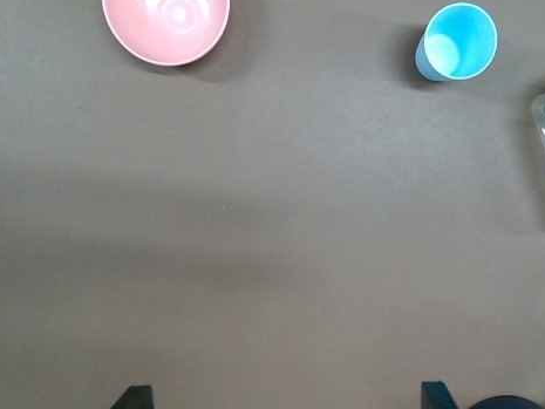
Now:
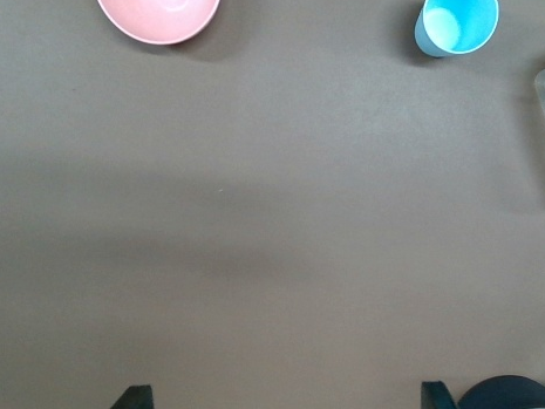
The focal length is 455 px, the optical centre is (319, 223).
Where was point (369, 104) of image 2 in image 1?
[371, 126]
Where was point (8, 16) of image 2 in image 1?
[18, 36]
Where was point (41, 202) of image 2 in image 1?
[44, 217]
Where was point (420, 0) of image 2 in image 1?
[421, 27]
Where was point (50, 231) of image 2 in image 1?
[52, 246]
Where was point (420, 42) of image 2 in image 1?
[420, 67]
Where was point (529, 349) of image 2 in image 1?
[526, 369]
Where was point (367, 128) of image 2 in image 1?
[368, 149]
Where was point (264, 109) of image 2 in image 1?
[267, 129]
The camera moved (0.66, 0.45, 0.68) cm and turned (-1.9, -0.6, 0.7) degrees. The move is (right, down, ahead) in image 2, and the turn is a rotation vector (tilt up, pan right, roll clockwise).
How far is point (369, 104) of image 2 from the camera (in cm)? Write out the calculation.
Same point in image 1: (371, 126)
Lens distortion: small
Corrected for the turn = (371, 126) rotated by (1.9, 0.6, -0.7) degrees = (375, 109)
Parallax in x = 375 − 369 = 6 px, too small to triangulate
Depth by eye ≈ 54.1 cm
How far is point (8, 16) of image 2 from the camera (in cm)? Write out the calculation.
Same point in image 1: (18, 36)
Lens distortion: small
Corrected for the turn = (18, 36) rotated by (1.9, 0.6, -0.7) degrees = (18, 23)
Parallax in x = 18 − 8 = 10 px
Pixels from centre = 18 − 319 = -301 px
Depth = (focal length × move right − pixels from centre × move ahead) / parallax = (455 × 0.66 − (-301) × 0.68) / 10 = (300.3 − (-204.68)) / 10 = 504.98 / 10 = 50.5 cm
